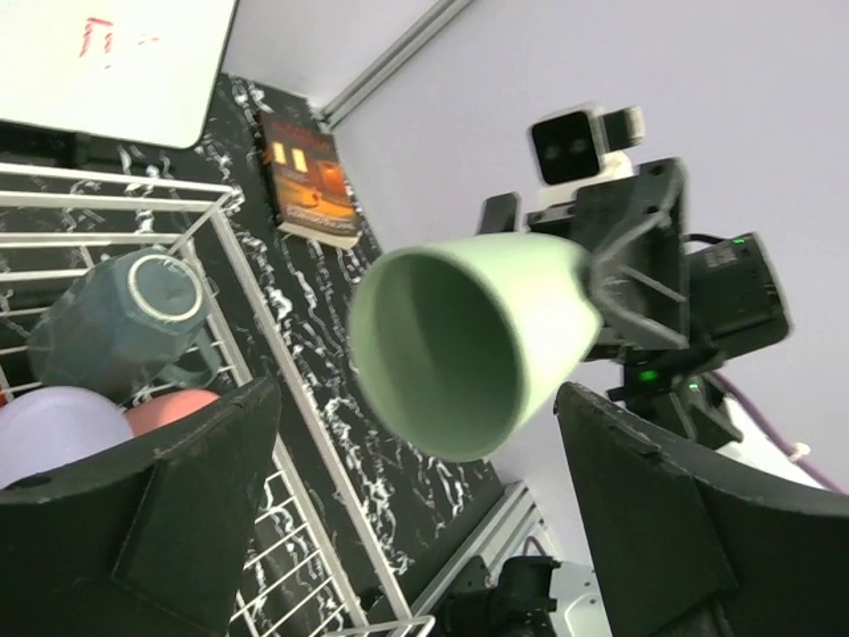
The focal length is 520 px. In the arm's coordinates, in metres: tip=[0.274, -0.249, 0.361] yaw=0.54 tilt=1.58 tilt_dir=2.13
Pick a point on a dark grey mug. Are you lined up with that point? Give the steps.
Dark grey mug: at (116, 332)
Going straight down, the gripper lands at: (2, 596)
Error right in the picture ~ -0.039 m (as if seen from straight overhead; perspective puts the point's pixel right of the landing spot)
Error up in the picture ~ 0.116 m
Picture right, in the arm's axes = (cos(yaw), sin(yaw)) = (cos(0.54), sin(0.54)) = (0.858, 0.514)
Picture up, in the arm's axes = (-sin(yaw), cos(yaw)) = (-0.514, 0.858)
Move = error right * picture right + error up * picture up = -0.039 * (0.858, 0.514) + 0.116 * (-0.514, 0.858) = (-0.093, 0.079) m
Target = tip + move = (0.274, -0.249) + (-0.093, 0.079) = (0.181, -0.170) m
Distance to move = sqrt((-0.093)**2 + 0.079**2) = 0.122 m
Lined up (within 0.02 m)? 0.122 >= 0.02, so no
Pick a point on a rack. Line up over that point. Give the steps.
Rack: at (305, 550)
Going straight down, the gripper lands at: (2, 596)
Error right in the picture ~ 0.225 m
Error up in the picture ~ 0.083 m
Picture right, in the arm's axes = (cos(yaw), sin(yaw)) = (cos(0.54), sin(0.54)) = (0.858, 0.514)
Picture up, in the arm's axes = (-sin(yaw), cos(yaw)) = (-0.514, 0.858)
Move = error right * picture right + error up * picture up = 0.225 * (0.858, 0.514) + 0.083 * (-0.514, 0.858) = (0.150, 0.187) m
Target = tip + move = (0.274, -0.249) + (0.150, 0.187) = (0.424, -0.062) m
Distance to move = sqrt(0.150**2 + 0.187**2) = 0.240 m
Lined up before moving (within 0.02 m)? 0.240 >= 0.02, so no
